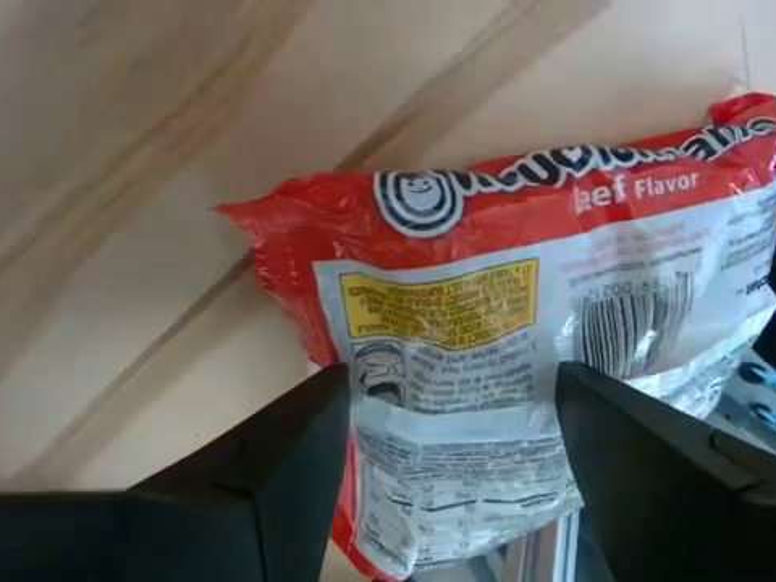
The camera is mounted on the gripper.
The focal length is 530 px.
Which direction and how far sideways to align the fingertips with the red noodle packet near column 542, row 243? right: 1.4 cm
